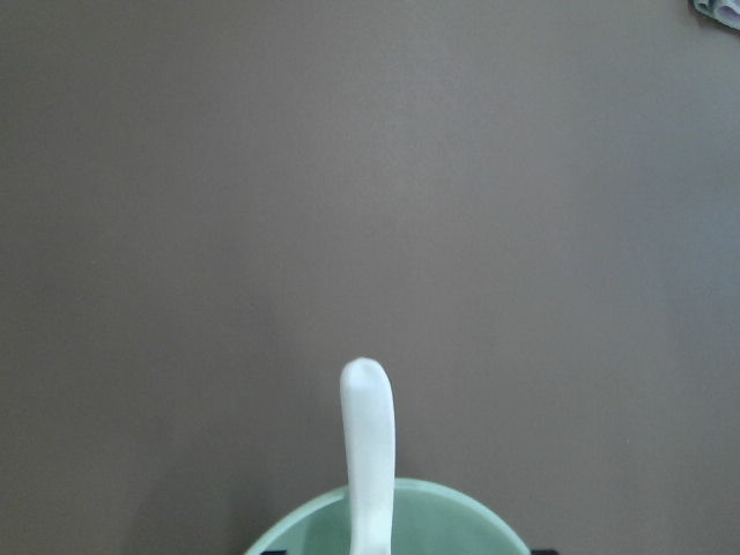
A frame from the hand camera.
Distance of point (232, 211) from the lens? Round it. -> 25 centimetres.
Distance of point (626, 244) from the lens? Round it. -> 31 centimetres.
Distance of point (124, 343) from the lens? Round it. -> 23 centimetres.
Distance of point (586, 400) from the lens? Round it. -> 28 centimetres.
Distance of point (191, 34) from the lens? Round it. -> 27 centimetres.
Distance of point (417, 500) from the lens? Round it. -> 20 centimetres.
